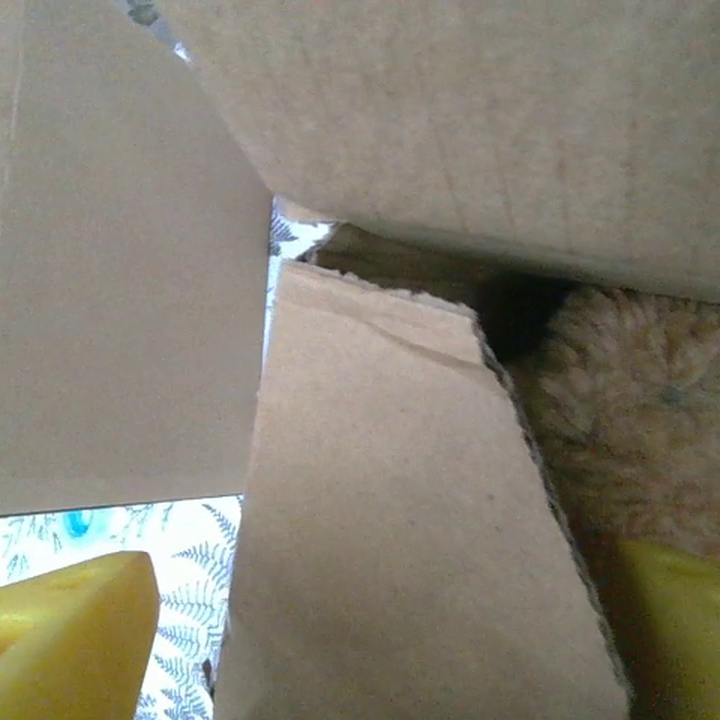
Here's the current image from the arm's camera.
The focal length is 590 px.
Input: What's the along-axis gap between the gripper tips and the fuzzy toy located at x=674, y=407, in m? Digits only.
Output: 0.008
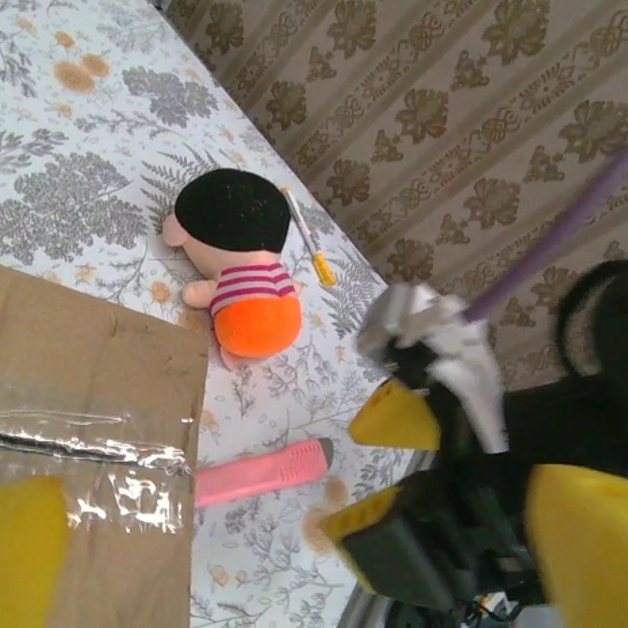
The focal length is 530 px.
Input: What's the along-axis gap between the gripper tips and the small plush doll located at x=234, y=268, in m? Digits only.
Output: 0.359
